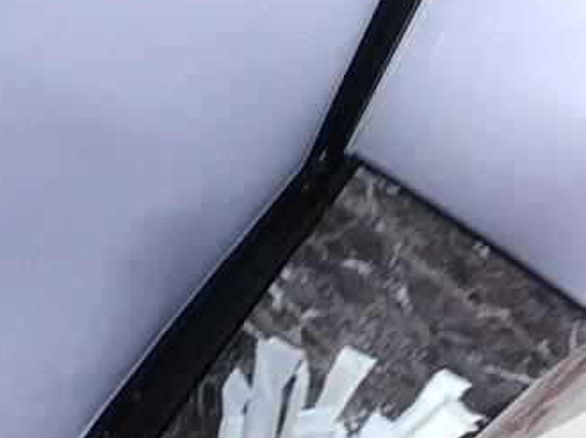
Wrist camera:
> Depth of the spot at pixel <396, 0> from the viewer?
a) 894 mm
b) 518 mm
b) 518 mm
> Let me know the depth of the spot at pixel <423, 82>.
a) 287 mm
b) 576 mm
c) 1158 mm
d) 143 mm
b) 576 mm
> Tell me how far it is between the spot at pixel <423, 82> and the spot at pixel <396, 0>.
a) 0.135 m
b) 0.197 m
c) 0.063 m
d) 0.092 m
d) 0.092 m
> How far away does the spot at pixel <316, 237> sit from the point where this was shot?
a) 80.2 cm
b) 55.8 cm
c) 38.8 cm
b) 55.8 cm
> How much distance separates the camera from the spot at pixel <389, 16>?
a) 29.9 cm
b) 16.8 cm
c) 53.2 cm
c) 53.2 cm
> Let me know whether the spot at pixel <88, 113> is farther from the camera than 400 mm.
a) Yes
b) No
b) No
